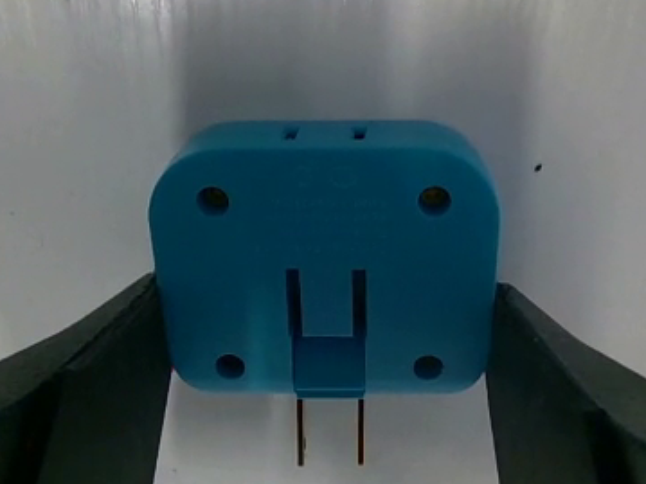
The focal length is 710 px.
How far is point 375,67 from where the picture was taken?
0.435ft

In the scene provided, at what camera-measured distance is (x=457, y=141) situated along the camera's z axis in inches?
4.98

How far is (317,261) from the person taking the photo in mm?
131

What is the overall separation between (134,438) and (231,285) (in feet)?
0.105

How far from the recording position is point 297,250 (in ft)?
0.427

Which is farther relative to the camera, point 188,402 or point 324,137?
point 188,402

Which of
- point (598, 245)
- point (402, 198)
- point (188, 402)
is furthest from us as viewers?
point (188, 402)

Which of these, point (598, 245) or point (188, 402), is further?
point (188, 402)

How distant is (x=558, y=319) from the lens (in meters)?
0.154

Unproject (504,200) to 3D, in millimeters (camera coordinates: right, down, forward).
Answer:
(37, -9, 142)

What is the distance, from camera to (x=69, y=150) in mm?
143

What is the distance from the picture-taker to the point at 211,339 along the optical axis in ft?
0.458

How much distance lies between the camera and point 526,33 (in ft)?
0.420

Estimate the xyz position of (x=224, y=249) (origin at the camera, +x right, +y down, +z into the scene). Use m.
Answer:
(-0.018, 0.001, 0.131)

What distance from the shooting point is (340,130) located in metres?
0.129

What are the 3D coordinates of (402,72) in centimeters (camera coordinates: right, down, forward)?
(1.5, -3.2, 13.3)

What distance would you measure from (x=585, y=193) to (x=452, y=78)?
1.45 inches

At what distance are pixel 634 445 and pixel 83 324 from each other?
8.4 cm

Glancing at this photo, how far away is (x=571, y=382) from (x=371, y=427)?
0.286 ft

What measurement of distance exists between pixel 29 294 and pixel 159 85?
0.057 meters

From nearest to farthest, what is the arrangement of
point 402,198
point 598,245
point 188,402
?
point 402,198 < point 598,245 < point 188,402

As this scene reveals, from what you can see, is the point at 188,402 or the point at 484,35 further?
the point at 188,402

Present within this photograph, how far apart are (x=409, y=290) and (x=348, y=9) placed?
0.175 ft
